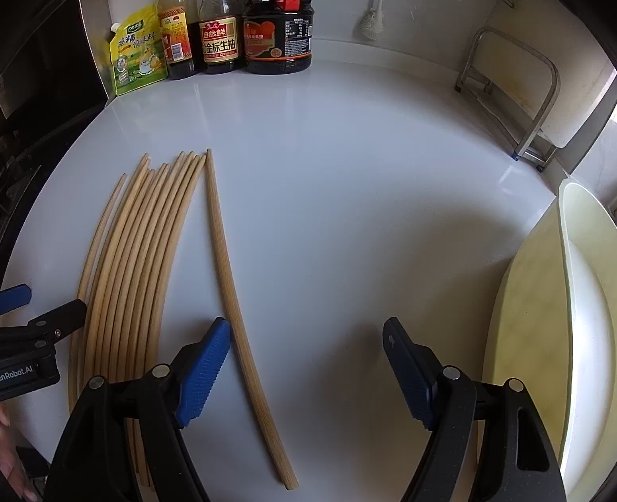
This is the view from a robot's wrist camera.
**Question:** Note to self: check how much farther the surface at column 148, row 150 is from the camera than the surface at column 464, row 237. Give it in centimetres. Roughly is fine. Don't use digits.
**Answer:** four centimetres

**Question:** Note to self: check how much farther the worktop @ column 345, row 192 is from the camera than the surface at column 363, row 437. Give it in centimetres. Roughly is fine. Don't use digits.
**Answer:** seven centimetres

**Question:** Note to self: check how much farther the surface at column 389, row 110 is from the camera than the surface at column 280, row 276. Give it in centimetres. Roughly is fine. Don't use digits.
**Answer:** eleven centimetres

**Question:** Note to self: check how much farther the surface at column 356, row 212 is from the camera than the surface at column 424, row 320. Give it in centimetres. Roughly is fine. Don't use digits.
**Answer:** three centimetres

